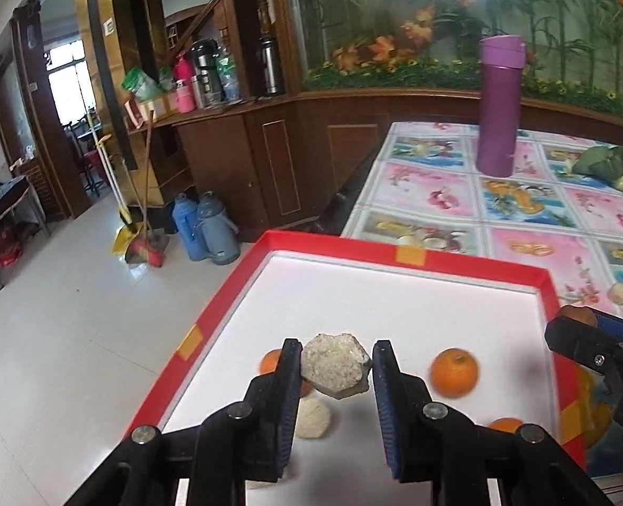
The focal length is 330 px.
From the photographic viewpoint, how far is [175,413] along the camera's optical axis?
0.632 ft

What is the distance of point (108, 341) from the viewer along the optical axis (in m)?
1.353

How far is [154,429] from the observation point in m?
0.069

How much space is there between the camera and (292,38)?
4.026 feet

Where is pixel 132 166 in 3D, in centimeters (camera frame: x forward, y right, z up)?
(183.8, -116.6, 56.0)

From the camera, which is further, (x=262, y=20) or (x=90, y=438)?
(x=262, y=20)

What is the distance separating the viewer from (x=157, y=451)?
6.2 centimetres

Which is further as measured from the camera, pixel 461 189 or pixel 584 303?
pixel 461 189

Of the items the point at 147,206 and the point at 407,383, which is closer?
the point at 407,383

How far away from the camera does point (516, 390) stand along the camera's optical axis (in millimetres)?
174

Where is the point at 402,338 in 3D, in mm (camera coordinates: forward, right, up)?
(226, 66, -62)

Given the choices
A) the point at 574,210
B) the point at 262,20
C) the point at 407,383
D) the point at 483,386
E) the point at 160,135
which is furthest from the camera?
the point at 160,135

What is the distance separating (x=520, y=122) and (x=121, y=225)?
276.5 cm

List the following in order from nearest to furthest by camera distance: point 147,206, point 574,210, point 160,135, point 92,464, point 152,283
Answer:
point 574,210 < point 92,464 < point 152,283 < point 160,135 < point 147,206

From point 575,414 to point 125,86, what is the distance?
2.012 m

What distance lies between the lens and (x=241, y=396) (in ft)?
0.659

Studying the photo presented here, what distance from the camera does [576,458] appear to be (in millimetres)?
109

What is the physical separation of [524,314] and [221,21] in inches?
71.92

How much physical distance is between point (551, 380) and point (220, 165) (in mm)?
1599

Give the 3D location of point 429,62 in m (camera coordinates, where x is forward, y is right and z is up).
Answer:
(1.157, 0.483, 0.823)

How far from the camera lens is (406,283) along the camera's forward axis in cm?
27.2

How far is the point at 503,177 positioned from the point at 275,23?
126.7 centimetres

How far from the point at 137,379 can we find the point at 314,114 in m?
1.389
